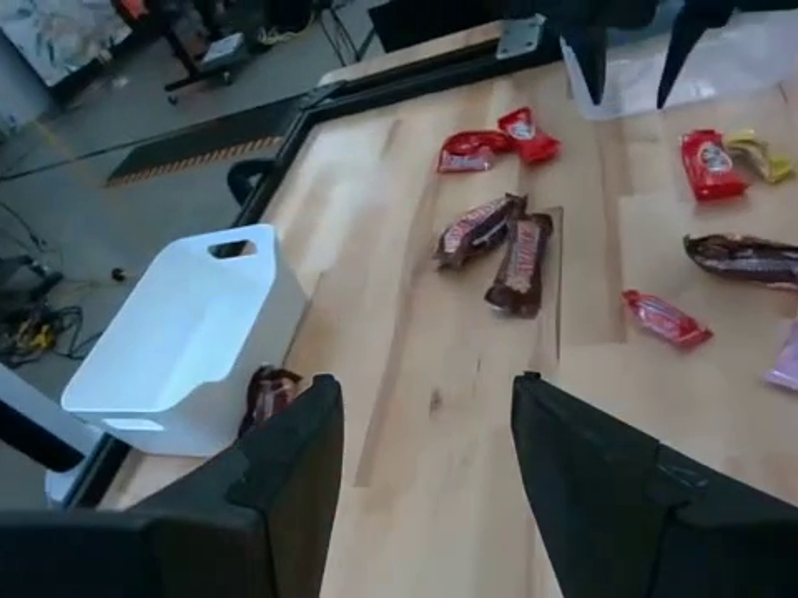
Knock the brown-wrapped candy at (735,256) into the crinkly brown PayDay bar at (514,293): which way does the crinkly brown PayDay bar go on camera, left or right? Left
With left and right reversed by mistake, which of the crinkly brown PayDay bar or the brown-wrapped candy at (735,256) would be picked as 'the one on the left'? The brown-wrapped candy
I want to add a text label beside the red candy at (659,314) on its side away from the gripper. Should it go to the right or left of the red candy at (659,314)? Right
